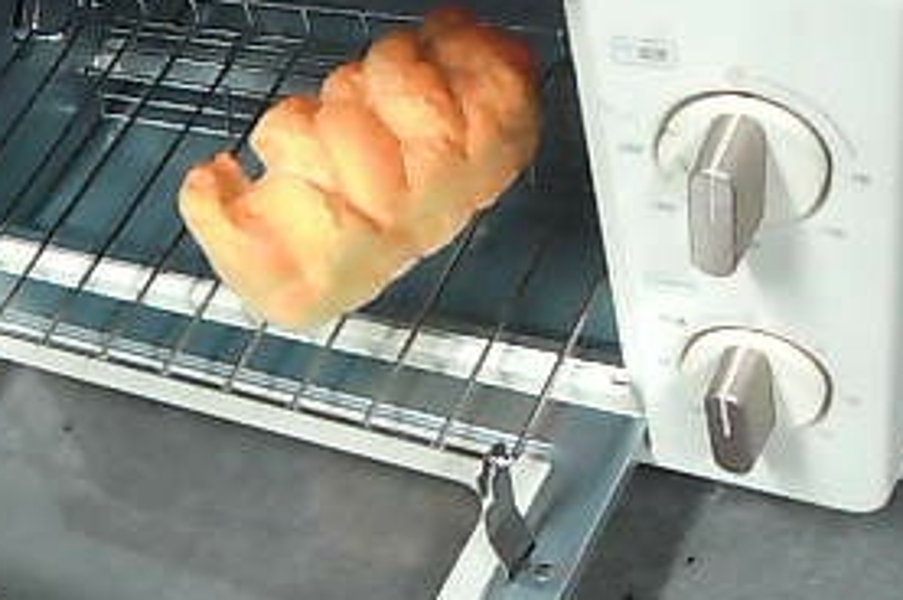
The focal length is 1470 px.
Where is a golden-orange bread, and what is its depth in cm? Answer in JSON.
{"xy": [415, 132], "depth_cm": 39.7}
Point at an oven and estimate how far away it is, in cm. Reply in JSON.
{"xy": [226, 569], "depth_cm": 48.6}
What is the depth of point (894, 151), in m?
0.292
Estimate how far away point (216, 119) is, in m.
0.578
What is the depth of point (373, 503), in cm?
48.3
